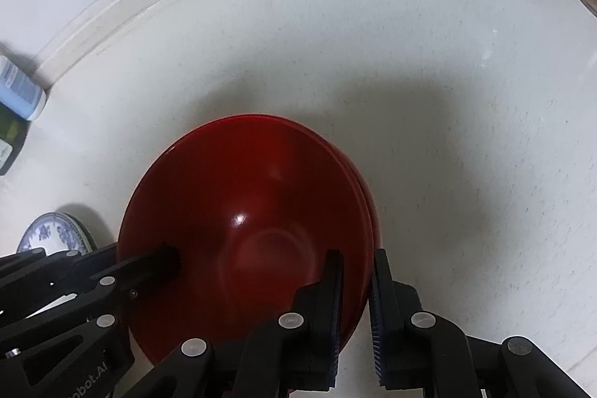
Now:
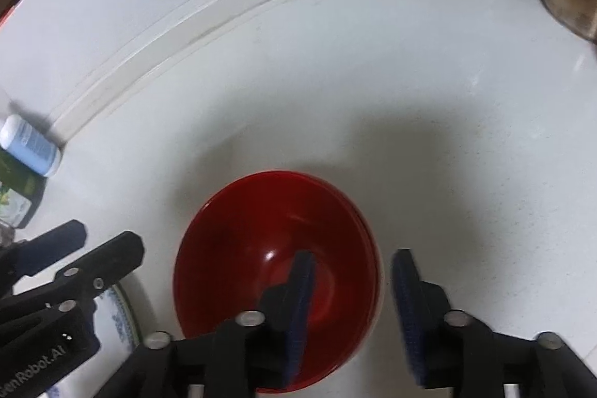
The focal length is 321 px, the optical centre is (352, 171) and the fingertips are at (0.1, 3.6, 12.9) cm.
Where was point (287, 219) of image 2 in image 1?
[267, 177]
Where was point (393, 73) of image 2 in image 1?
[406, 31]
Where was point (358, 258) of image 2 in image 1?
[352, 229]
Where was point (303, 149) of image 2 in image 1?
[298, 101]
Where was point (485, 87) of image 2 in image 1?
[503, 61]
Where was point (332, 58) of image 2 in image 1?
[340, 8]
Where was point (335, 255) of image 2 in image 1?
[320, 228]
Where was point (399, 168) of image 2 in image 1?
[404, 132]
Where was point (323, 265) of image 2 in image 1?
[304, 239]
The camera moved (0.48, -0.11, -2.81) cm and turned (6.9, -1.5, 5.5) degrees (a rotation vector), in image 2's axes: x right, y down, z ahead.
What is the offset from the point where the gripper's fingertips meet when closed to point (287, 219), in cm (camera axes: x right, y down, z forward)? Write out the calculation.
Match in image 1: (267, 177)
Lens distortion: small
With the camera's turn undone = (267, 177) rotated by (-6.9, 1.5, -5.5) degrees = (278, 224)
Parallax in x = 278 − 287 = -9 px, too small to triangulate
Depth by eye ≈ 19.7 cm
Right of the camera = (x − centre x) × depth ÷ focal length = (287 − 352) × 19.7 ÷ 321 = -4.0 cm
Down from the camera = (y − centre y) × depth ÷ focal length = (219 − 171) × 19.7 ÷ 321 = 2.9 cm
Offset = (right, down, depth) − fingertips = (-4.0, 2.9, 19.7) − (0.1, 3.6, 12.9) = (-4.1, -0.7, 6.8) cm
Is that point where the fingertips would close? no
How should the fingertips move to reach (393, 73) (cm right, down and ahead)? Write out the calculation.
Match in image 1: (406, 31)
Lens distortion: too large to triangulate
Depth by eye ≈ 31.3 cm
Right of the camera ≈ 4.2 cm
Down from the camera ≈ -10.0 cm
Offset = (right, down, depth) − fingertips = (4.2, -10.0, 31.3) − (0.1, 3.6, 12.9) = (4.1, -13.6, 18.4) cm
Is that point where the fingertips would close? no
